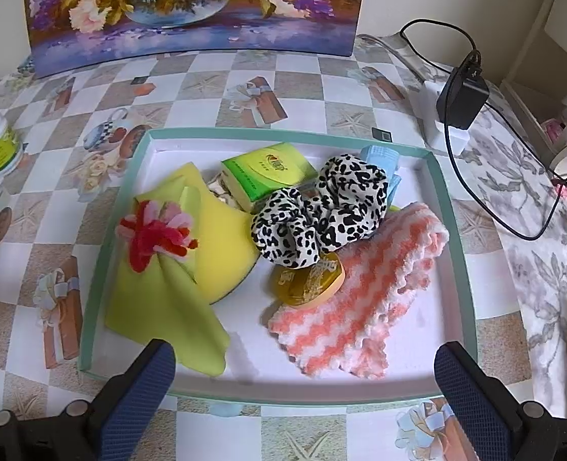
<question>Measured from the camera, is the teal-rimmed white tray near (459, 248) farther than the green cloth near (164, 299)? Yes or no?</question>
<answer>yes</answer>
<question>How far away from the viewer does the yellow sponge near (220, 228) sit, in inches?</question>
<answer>roughly 8.5 inches</answer>
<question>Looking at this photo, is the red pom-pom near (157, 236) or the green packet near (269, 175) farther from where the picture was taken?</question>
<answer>the green packet</answer>
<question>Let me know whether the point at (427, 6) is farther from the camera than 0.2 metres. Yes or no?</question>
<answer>yes</answer>
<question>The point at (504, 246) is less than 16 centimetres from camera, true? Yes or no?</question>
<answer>no</answer>
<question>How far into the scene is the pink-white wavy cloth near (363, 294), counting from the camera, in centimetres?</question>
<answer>roughly 20.8 centimetres</answer>
